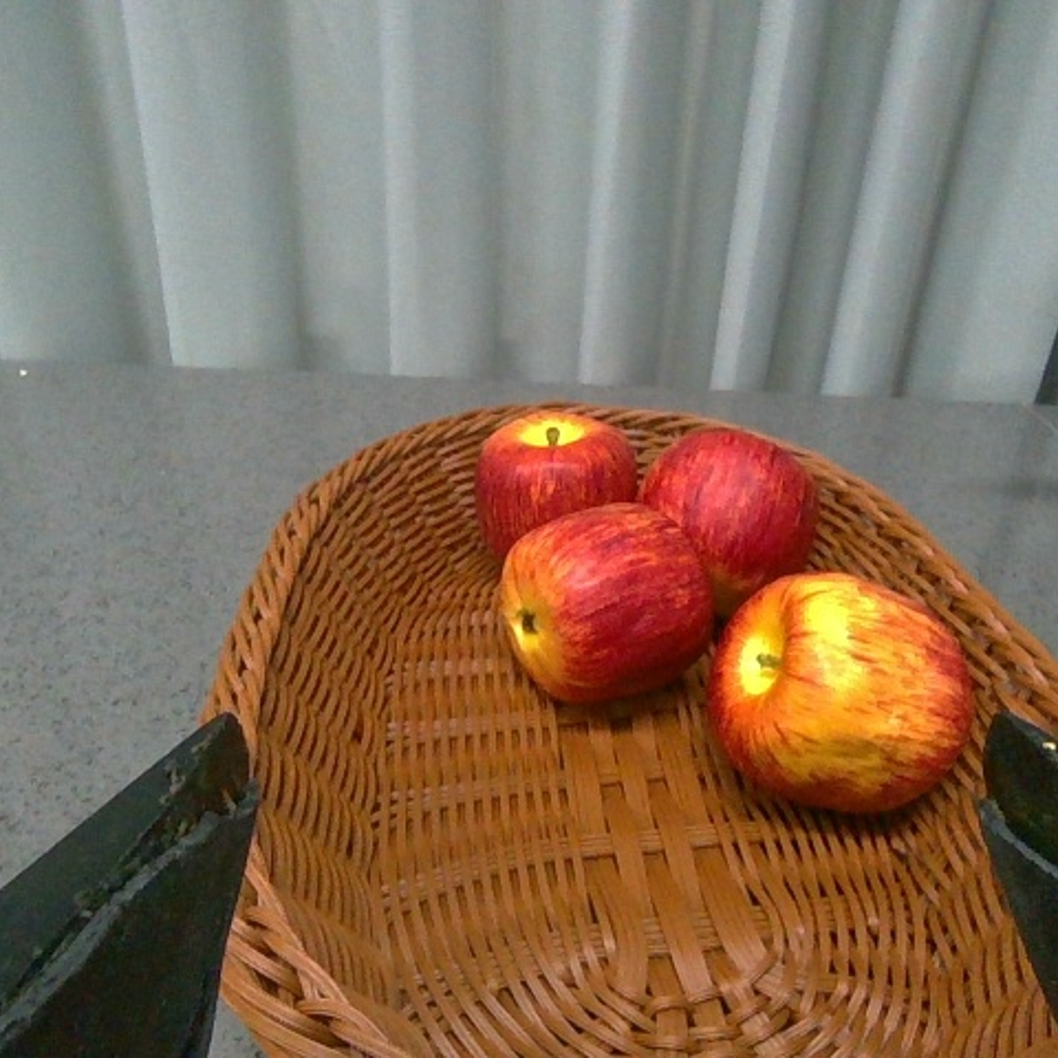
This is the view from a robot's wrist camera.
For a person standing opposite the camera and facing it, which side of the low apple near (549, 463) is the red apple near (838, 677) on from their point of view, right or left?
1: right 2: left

2

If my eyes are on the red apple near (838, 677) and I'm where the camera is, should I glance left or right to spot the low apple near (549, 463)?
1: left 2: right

1

